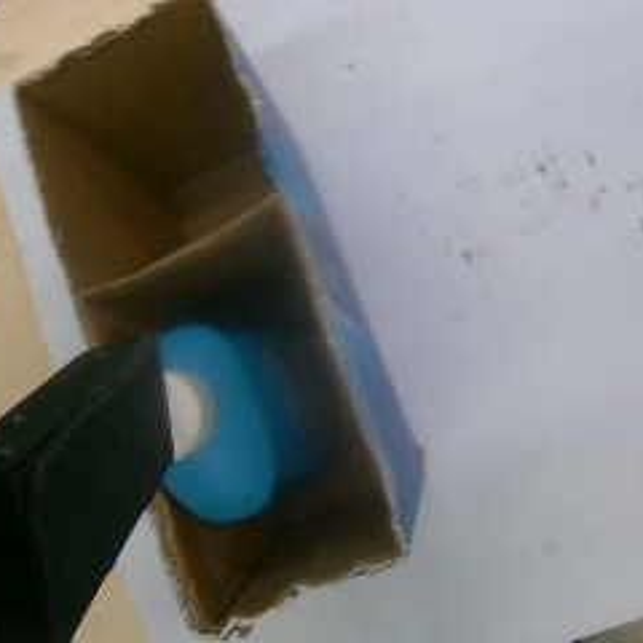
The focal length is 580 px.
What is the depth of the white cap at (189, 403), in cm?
22.2
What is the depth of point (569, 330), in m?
0.37
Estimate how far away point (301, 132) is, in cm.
39.7
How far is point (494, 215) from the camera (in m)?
0.38
